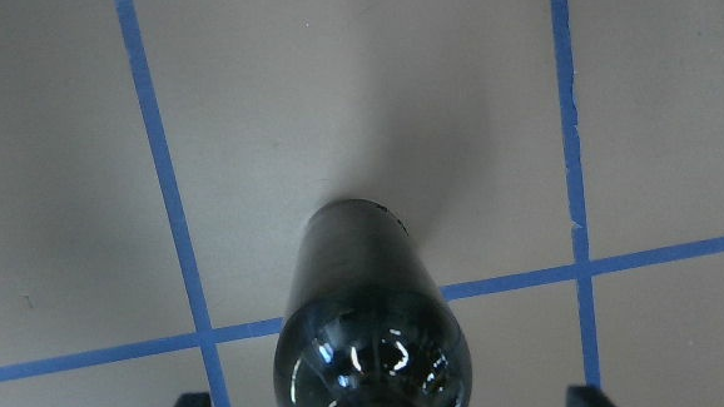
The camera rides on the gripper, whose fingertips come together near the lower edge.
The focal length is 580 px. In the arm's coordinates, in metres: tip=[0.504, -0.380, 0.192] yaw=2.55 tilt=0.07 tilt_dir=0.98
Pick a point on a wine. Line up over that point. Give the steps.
Wine: at (371, 299)
Spot straight below the gripper: (379, 354)
Offset right in the image ≈ -0.002 m
Offset up in the image ≈ 0.012 m
Image right, in the arm's axes = (cos(yaw), sin(yaw)) = (cos(2.55), sin(2.55)) = (-0.830, 0.558)
Image up, in the arm's axes = (-sin(yaw), cos(yaw)) = (-0.558, -0.830)
Move = offset right × image right + offset up × image up = -0.002 × (-0.830, 0.558) + 0.012 × (-0.558, -0.830) = (-0.005, -0.011) m
New position = tip + move = (0.504, -0.380) + (-0.005, -0.011) = (0.499, -0.391) m
Length of the move = √((-0.005)² + (-0.011)²) = 0.012 m
Lined up before moving (within 0.02 m)? 0.012 < 0.02, so yes
